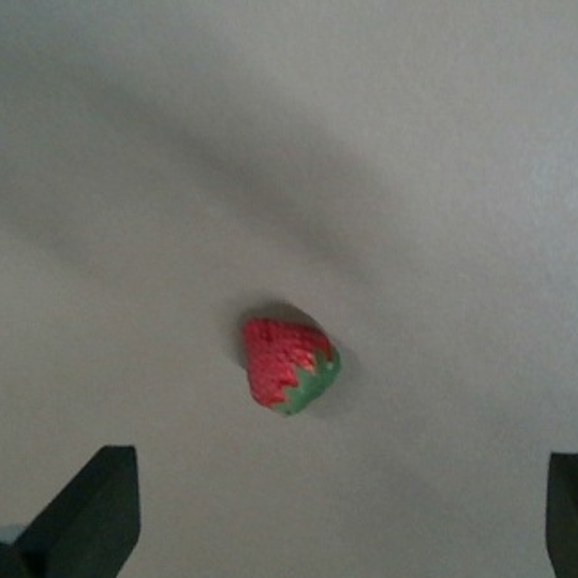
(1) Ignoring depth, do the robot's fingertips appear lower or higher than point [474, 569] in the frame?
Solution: higher
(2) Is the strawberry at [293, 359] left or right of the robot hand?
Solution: left
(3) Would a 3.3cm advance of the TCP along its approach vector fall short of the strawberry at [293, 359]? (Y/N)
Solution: Y
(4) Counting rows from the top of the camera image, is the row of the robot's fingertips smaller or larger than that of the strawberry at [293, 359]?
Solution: larger
